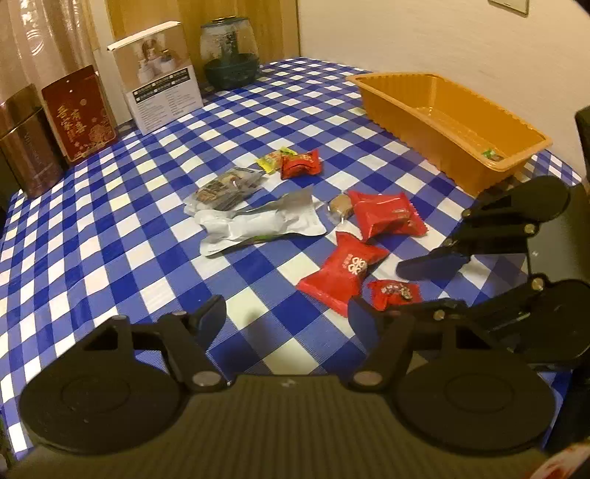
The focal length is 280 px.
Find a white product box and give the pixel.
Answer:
(159, 74)

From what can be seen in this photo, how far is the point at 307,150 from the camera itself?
340 mm

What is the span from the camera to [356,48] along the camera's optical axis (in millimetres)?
568

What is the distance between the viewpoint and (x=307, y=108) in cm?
43.3

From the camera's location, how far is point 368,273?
0.215 meters

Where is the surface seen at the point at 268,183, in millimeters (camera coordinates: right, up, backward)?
(-21, 55, -301)

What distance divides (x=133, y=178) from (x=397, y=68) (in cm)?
59.3

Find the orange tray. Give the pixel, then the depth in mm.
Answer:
(417, 122), 282 mm

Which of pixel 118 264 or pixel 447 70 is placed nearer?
pixel 118 264

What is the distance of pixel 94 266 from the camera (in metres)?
0.235

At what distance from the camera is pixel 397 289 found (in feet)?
0.617

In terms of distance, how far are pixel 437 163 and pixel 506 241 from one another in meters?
0.188

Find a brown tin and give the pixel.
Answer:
[26,144]

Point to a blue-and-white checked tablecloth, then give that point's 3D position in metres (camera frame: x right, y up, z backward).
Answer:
(111, 236), at (-0.197, -0.004, -0.264)

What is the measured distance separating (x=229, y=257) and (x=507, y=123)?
438mm

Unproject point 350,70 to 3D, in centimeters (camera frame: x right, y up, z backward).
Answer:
(16.0, 40.6, -58.8)

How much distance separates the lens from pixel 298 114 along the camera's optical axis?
0.419m

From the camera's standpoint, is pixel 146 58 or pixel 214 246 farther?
pixel 146 58

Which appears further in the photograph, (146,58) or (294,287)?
(146,58)

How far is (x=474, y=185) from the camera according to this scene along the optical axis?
248mm

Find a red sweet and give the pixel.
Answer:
(301, 164)

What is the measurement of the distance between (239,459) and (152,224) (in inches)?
10.88

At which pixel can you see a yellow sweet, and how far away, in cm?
(273, 159), 31.2 cm
